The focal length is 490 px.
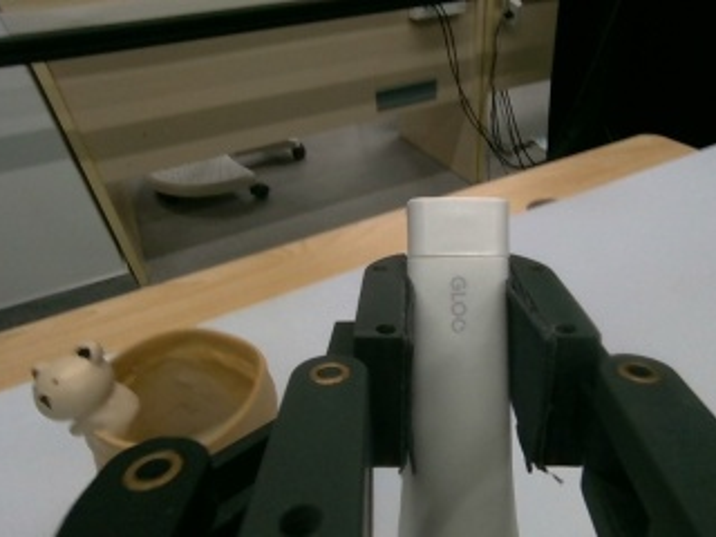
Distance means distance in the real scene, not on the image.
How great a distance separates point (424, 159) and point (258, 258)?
1.601 m

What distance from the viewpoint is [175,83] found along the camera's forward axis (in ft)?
3.982

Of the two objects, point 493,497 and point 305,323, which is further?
point 305,323

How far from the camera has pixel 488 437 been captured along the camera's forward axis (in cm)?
8.9

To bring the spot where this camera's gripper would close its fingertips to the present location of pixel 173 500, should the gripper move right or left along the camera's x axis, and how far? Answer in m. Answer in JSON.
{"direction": "left", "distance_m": 0.040}

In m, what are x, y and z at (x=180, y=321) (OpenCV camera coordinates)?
(-0.138, 0.041, 0.395)

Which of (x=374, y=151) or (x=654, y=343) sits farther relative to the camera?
(x=374, y=151)

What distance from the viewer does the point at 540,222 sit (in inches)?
16.78

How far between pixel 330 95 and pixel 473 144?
564mm

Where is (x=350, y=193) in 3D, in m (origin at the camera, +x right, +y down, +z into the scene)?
(-0.024, -0.274, 1.790)

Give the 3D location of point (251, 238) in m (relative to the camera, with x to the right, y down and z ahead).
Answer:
(-0.337, -0.098, 1.604)

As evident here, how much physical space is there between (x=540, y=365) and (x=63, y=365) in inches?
7.19

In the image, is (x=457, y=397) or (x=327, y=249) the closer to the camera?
(x=457, y=397)

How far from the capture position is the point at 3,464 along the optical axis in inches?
11.29

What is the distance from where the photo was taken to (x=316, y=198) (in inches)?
70.11

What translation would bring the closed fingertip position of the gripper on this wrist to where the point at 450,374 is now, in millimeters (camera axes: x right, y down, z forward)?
(-3, 12, -22)

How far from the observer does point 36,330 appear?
1.318 feet

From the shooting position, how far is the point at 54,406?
0.187 meters

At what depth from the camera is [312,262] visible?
0.441 metres

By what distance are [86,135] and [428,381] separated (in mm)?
1326

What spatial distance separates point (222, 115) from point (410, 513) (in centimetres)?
133.9

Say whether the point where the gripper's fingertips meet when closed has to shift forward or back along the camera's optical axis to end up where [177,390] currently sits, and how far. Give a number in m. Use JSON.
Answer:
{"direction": "forward", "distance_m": 0.130}

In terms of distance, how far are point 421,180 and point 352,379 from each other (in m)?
1.809

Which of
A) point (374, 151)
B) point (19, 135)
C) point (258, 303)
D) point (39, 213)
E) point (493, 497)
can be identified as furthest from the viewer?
point (374, 151)

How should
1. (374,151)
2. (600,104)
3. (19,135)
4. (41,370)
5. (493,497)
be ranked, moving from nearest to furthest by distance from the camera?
(493,497)
(41,370)
(19,135)
(600,104)
(374,151)

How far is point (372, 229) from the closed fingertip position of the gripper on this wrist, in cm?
36.6

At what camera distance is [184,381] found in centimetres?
24.3
